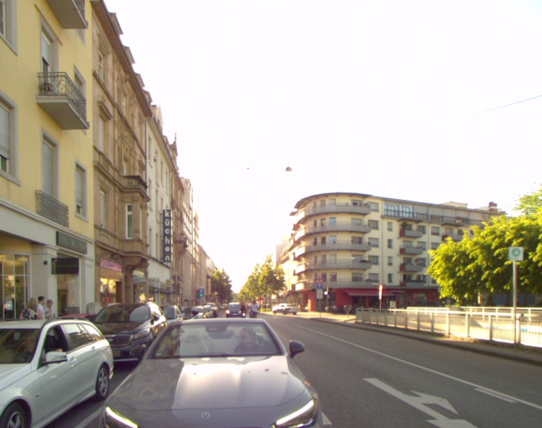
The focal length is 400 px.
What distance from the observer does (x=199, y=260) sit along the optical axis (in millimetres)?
76294

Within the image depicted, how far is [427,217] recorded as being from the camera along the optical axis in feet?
237

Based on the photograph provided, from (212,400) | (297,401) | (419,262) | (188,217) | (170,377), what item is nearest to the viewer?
(212,400)

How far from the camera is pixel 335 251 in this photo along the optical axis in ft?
205

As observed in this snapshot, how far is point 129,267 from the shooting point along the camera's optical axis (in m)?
23.5

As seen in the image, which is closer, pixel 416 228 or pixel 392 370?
pixel 392 370

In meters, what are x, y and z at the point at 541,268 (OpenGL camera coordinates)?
(18.08, -3.86, -28.53)

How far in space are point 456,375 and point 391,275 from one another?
6050 centimetres

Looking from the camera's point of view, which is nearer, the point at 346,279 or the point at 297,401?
the point at 297,401

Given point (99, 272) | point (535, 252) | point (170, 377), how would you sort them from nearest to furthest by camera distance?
point (170, 377) < point (99, 272) < point (535, 252)

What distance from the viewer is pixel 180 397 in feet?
10.0

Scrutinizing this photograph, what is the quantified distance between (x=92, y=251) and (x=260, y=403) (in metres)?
17.5

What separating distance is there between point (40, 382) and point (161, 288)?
29.2 metres

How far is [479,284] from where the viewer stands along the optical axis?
1219 inches

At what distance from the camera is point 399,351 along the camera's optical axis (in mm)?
13381

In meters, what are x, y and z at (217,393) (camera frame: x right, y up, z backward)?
(-0.46, -1.51, -3.16)

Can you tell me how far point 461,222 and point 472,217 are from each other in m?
5.17

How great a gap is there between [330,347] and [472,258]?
890 inches

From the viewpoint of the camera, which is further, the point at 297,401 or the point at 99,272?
the point at 99,272

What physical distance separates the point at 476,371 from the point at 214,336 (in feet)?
26.1

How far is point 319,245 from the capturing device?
62.2 metres

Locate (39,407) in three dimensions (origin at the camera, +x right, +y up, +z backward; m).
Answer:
(-2.63, -2.13, -3.98)

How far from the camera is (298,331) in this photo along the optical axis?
21684 millimetres
